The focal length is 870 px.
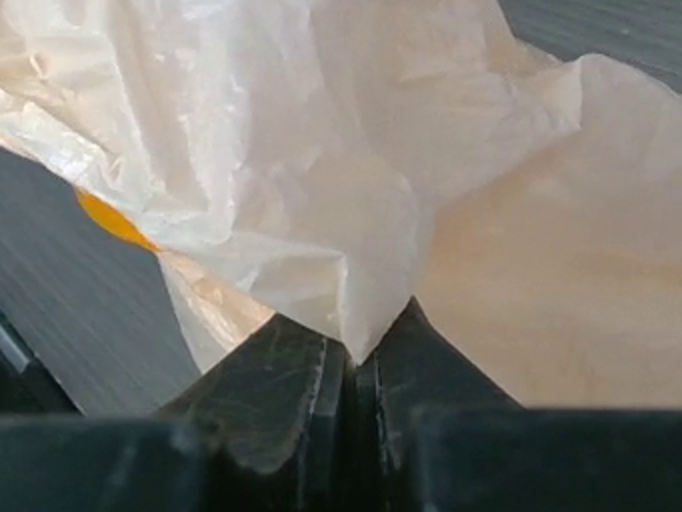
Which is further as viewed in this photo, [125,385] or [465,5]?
[125,385]

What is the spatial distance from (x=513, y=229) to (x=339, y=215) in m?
0.049

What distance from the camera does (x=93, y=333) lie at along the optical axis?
552mm

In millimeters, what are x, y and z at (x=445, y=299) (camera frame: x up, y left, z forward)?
(-7, -17, 140)

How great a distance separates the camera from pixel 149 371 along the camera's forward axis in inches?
20.33

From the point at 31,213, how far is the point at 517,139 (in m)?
0.559

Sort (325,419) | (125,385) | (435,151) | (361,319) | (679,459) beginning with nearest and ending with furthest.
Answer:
(679,459) → (325,419) → (361,319) → (435,151) → (125,385)

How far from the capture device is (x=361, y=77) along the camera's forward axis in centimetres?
11.6

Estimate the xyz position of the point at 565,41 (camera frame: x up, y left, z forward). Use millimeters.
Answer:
(114, -119, 447)

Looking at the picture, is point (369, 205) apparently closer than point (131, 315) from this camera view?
Yes

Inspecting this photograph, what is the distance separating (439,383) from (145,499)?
58mm

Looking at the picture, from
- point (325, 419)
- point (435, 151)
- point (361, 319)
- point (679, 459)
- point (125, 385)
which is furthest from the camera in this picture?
point (125, 385)

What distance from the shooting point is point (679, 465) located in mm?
34

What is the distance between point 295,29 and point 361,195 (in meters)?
0.023

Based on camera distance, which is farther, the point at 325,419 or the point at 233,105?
the point at 233,105

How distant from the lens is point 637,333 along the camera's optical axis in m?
0.152

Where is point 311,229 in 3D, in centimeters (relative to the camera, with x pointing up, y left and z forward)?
(0.3, 0.3, 10.4)

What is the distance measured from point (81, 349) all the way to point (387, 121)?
0.470m

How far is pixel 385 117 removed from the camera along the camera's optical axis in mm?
120

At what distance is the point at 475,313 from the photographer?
14.2 cm

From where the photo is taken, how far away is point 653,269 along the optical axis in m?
0.157

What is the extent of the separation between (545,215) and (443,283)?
0.022 m

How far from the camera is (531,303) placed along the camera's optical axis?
0.147 meters
